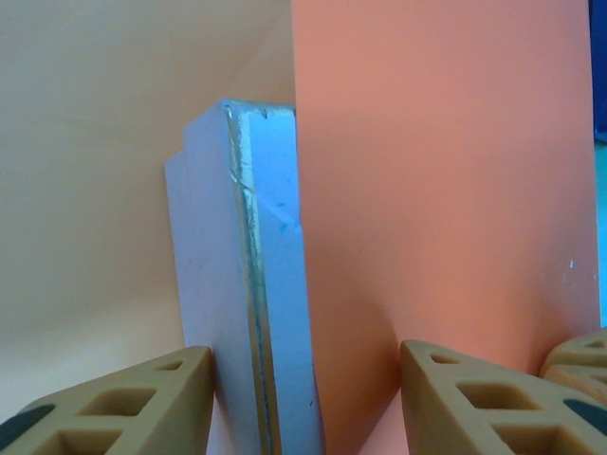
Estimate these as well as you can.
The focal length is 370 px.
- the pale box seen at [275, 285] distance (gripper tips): 35 mm
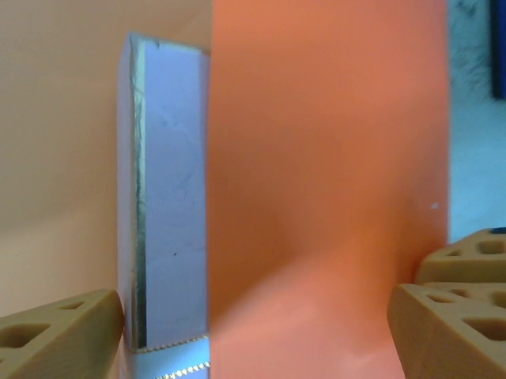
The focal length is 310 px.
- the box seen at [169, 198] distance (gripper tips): 39 mm
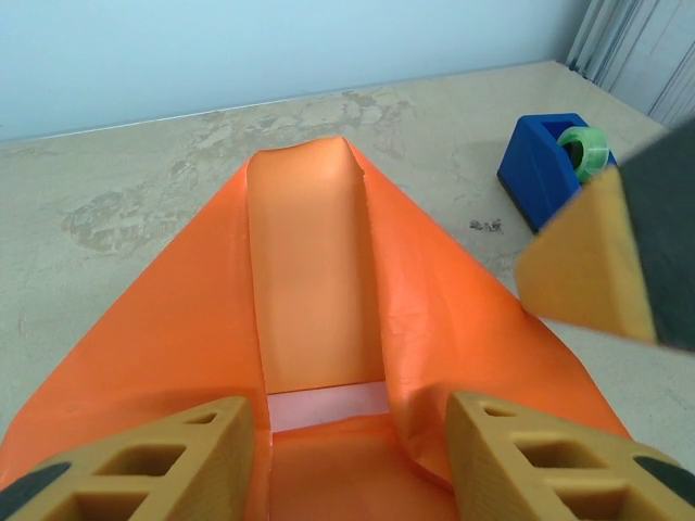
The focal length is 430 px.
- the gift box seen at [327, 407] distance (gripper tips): 13 mm
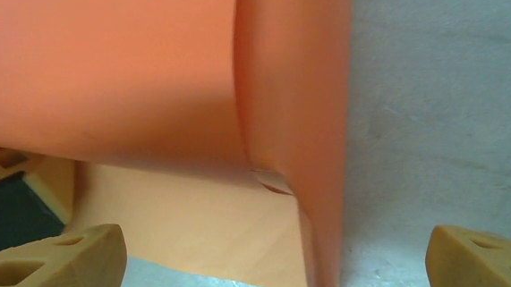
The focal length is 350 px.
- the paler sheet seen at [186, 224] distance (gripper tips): 79 mm
